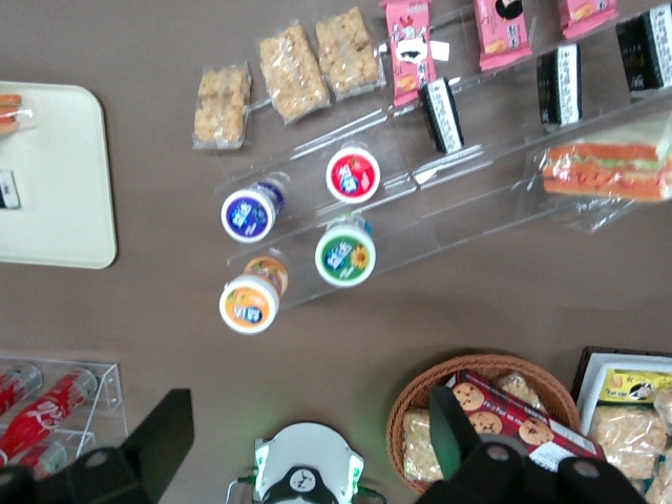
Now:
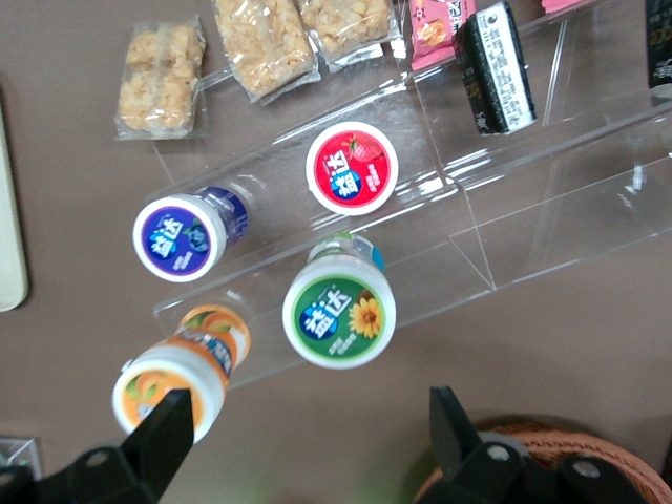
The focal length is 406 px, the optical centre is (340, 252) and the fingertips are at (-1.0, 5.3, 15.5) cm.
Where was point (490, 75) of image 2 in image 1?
[436, 120]
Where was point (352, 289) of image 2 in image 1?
[353, 242]
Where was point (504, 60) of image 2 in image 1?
[444, 111]
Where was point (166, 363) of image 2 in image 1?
[250, 283]
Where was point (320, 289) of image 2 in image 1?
[336, 241]
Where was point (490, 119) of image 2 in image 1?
[437, 144]
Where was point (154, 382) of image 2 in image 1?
[243, 293]
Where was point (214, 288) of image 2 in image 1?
[265, 247]
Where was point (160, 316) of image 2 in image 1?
[231, 264]
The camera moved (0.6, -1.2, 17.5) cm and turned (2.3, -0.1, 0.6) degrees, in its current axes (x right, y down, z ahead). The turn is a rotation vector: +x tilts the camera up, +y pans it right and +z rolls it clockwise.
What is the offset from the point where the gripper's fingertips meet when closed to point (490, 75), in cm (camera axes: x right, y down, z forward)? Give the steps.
Same point in image 1: (436, 120)
Lens distortion: small
Without the rotation = (436, 120) rotated by (-2.3, 0.1, -0.6) degrees = (434, 137)
Shift in y = 137 - 75 = 62 px
Pixels from centre = 137 - 252 = -115 px
Depth = (focal length * move down - pixels from centre * move ahead) / shift = (406 * (-1.2) - (-115) * 17.5) / 62 = (-487.2 - (-2012.5)) / 62 = 1525.3 / 62 = 24.6 cm
Right of the camera: about 9.2 cm
Down from the camera: about -10.8 cm
Offset = (right, down, depth) - fingertips = (9.2, -10.8, 24.6) - (-1.0, 5.3, 15.5) = (10.2, -16.1, 9.1) cm
Would closing now pinch that exact spot? no
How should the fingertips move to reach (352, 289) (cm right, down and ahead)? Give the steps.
Same point in image 1: (353, 242)
Lens distortion: small
Without the rotation = (353, 242) rotated by (-2.3, 0.1, -0.6) degrees = (354, 258)
Shift in y = 258 - 289 = -31 px
Pixels from centre = 258 - 252 = 6 px
Depth = (focal length * move down - pixels from centre * move ahead) / shift = (406 * (-1.2) - 6 * 17.5) / (-31) = (-487.2 - 105) / (-31) = -592.2 / (-31) = 19.1 cm
Right of the camera = (x - centre x) * depth / focal length = (352 - 340) * 19.1 / 406 = 0.6 cm
Down from the camera = (y - centre y) * depth / focal length = (289 - 252) * 19.1 / 406 = 1.7 cm
Offset = (right, down, depth) - fingertips = (0.6, 1.7, 19.1) - (-1.0, 5.3, 15.5) = (1.6, -3.6, 3.6) cm
Would closing now pinch that exact spot? no
